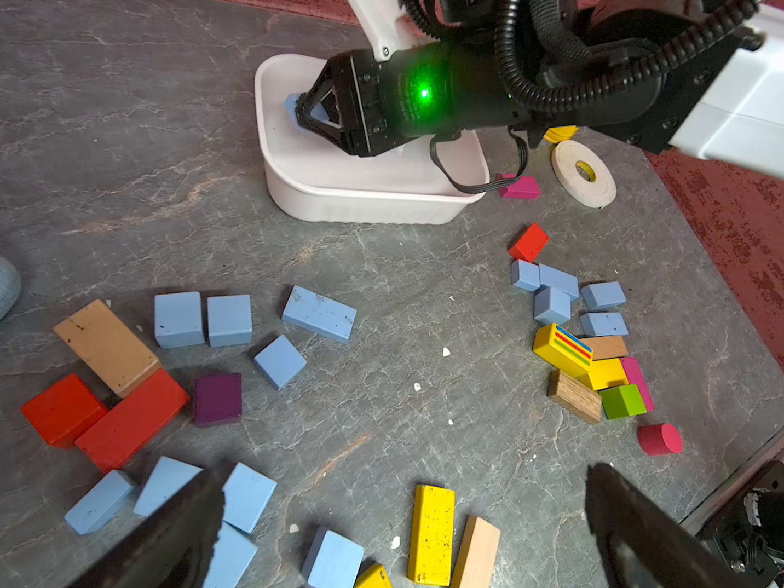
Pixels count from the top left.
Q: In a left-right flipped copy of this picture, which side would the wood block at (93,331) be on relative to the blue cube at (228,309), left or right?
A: right
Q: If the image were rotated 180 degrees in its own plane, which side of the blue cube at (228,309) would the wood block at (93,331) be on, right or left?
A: right
